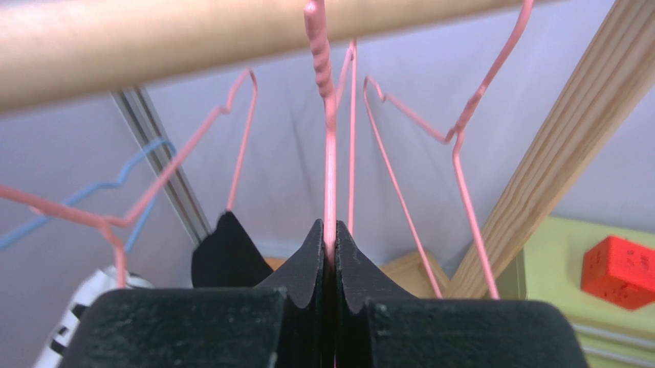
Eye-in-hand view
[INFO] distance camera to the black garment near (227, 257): 11.0 in
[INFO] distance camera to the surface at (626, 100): 9.2 in
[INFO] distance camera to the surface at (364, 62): 15.4 in
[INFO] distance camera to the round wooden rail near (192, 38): 3.7 in
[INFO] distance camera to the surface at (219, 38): 3.8 in
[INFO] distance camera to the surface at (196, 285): 10.7 in
